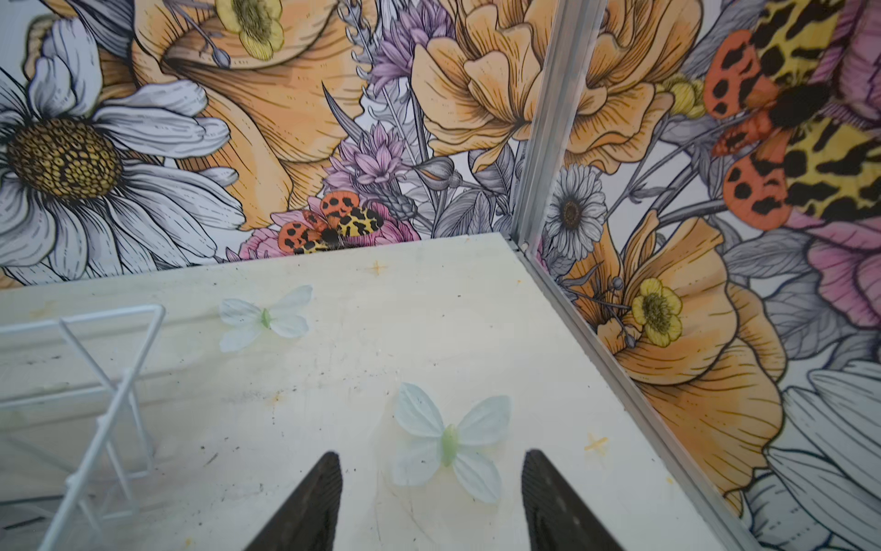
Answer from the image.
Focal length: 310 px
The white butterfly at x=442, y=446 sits 17.0 centimetres from the gripper's fingertips.
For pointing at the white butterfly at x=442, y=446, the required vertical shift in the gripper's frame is down.
